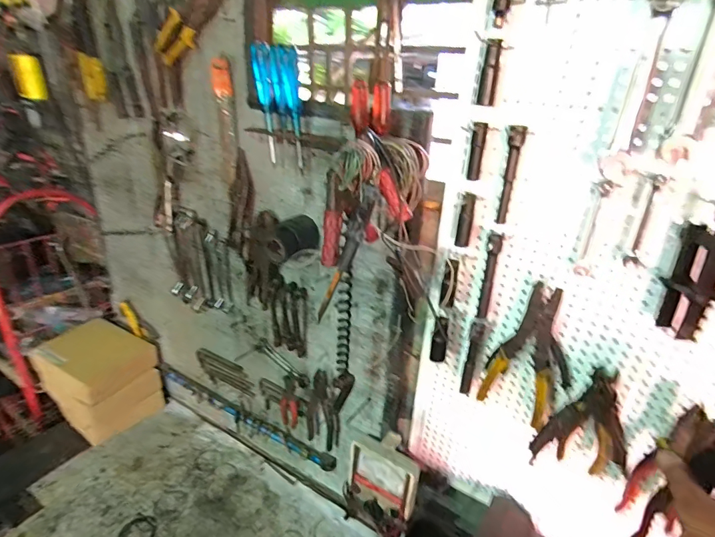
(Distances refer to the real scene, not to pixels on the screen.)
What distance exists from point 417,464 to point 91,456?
1000 millimetres

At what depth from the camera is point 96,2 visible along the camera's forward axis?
85.2 cm

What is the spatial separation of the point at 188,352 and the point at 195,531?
0.474m

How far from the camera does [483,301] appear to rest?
2.046 feet

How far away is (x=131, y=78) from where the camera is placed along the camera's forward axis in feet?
3.059

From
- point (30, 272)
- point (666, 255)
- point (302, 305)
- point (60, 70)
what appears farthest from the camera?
point (30, 272)

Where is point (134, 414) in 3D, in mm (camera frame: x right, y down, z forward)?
(-679, 442, 1291)

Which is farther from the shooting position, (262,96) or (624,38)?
(262,96)

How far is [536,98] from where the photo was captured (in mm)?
536

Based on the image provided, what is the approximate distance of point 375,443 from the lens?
73.5 cm

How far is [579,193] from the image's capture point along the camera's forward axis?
0.546m

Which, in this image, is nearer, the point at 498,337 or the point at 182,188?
the point at 498,337

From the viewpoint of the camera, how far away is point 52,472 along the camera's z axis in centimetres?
114.0

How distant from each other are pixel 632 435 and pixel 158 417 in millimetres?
1241

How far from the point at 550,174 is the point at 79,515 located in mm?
1262

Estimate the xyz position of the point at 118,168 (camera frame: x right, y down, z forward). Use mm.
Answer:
(-625, -262, 1111)

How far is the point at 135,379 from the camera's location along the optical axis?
4.183ft

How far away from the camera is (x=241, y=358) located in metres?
1.051

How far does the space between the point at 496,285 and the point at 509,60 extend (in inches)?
12.19

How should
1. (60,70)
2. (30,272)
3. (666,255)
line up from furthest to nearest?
(30,272)
(60,70)
(666,255)

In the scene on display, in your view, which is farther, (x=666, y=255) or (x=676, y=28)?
(x=666, y=255)

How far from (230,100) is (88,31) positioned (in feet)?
1.451

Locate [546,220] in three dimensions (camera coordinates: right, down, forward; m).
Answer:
(0.260, -0.066, 0.582)
